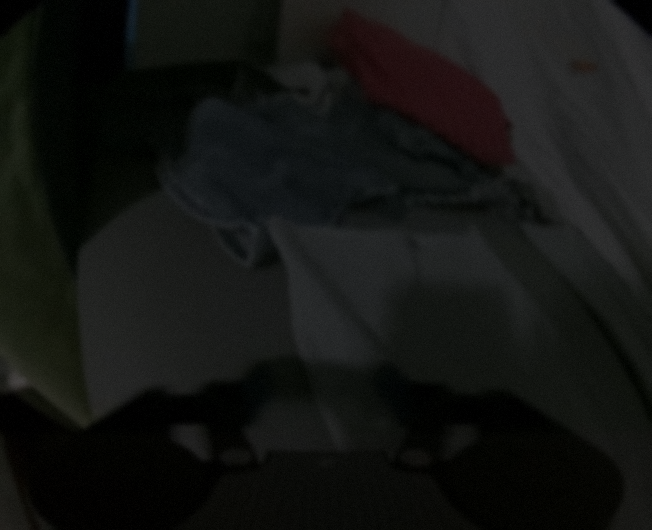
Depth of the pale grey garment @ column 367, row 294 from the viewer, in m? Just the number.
0.222

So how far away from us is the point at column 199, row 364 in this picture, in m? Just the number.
0.172

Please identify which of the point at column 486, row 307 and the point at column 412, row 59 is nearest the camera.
point at column 486, row 307

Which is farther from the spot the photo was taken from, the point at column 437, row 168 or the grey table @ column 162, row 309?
point at column 437, row 168

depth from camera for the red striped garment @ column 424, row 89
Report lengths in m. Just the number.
0.306

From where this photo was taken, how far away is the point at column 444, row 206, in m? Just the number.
0.347

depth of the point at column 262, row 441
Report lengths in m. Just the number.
0.150

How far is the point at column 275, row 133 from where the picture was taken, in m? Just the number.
0.252

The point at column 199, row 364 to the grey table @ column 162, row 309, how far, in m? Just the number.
0.052

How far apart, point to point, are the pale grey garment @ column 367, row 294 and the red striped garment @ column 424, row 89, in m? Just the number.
0.285

